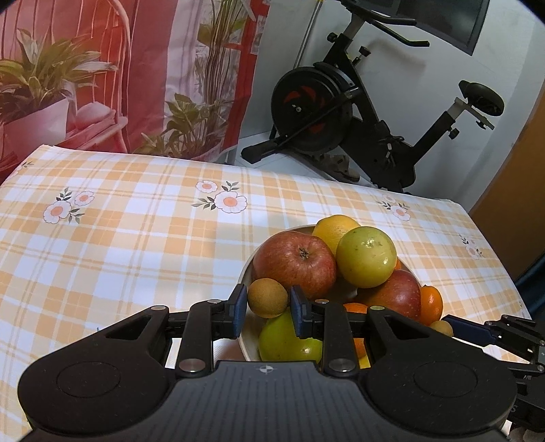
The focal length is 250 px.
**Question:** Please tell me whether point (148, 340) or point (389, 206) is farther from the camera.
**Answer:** Point (389, 206).

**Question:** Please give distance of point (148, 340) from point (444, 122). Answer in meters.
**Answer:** Approximately 1.133m.

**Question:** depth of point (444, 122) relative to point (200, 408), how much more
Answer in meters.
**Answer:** Approximately 0.725m.

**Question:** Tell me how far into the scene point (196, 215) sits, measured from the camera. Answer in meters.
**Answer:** Approximately 0.267m.

